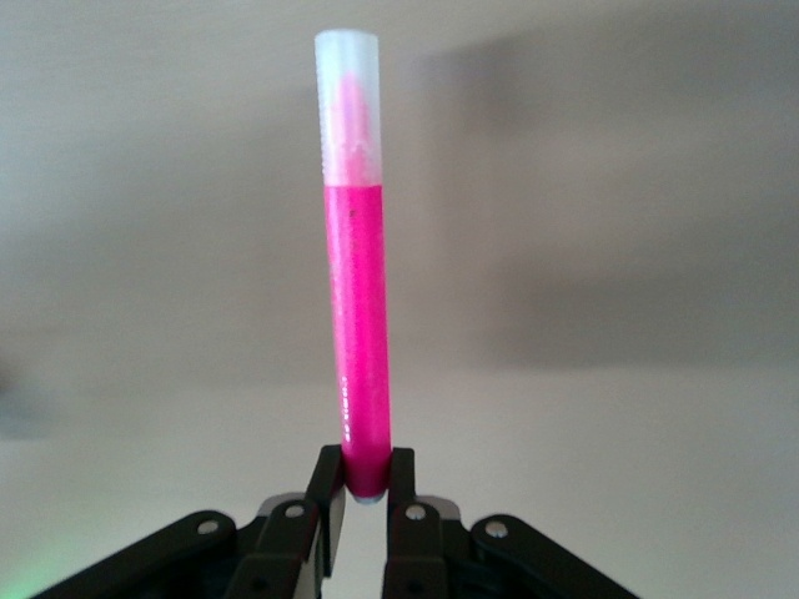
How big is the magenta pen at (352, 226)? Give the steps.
Actual size ≈ 12.6 cm
Opposite edges: (346, 30), (362, 501)
Size in pixels = sqrt((362 - 346)^2 + (501 - 30)^2) = 471 px
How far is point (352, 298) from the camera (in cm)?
12.5
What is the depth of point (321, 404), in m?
0.271
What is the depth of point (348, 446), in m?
0.140
